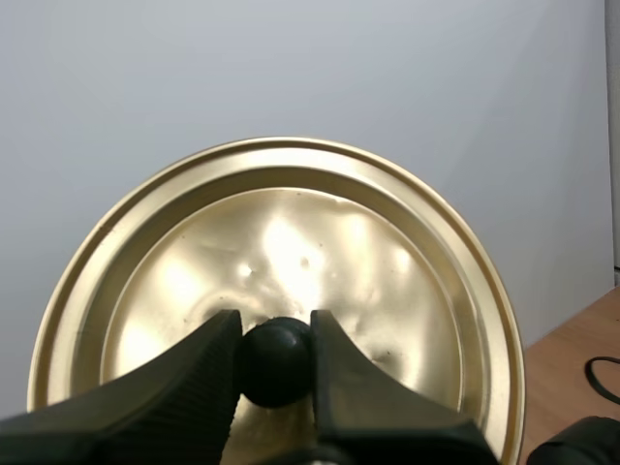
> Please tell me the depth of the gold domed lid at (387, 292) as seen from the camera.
15.0 centimeters
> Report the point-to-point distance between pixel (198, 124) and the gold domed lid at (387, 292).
27.7 centimeters
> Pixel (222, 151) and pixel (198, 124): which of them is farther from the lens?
pixel (198, 124)
